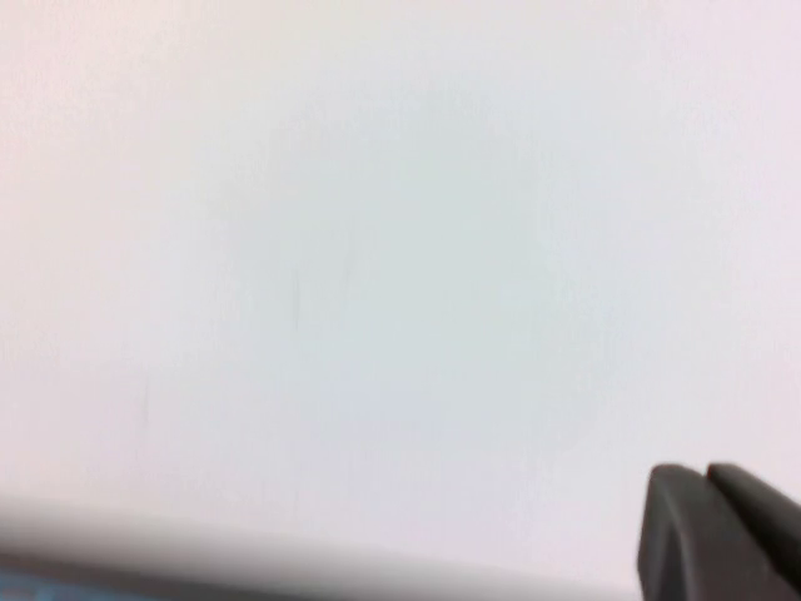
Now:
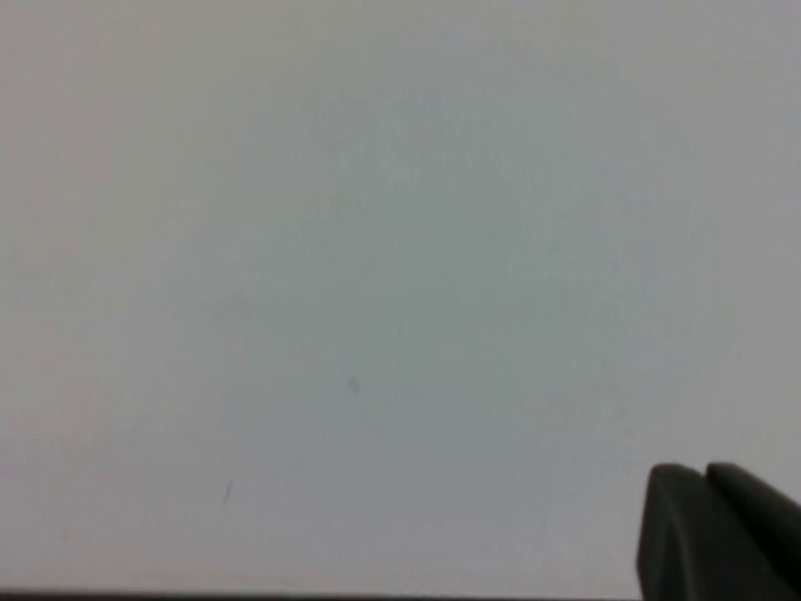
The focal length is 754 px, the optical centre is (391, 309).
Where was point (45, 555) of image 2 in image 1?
out of view
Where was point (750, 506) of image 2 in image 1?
on the gripper
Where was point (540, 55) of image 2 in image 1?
out of view
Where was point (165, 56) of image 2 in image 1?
out of view
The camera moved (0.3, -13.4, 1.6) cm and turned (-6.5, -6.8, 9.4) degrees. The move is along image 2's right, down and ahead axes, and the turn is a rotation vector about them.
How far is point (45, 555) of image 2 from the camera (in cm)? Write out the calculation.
Match in image 1: out of view, so can't triangulate
Estimated depth: about 57.2 cm
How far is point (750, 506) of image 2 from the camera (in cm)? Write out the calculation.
Match in image 1: it moves with the camera, so can't triangulate
Estimated depth: about 9.7 cm
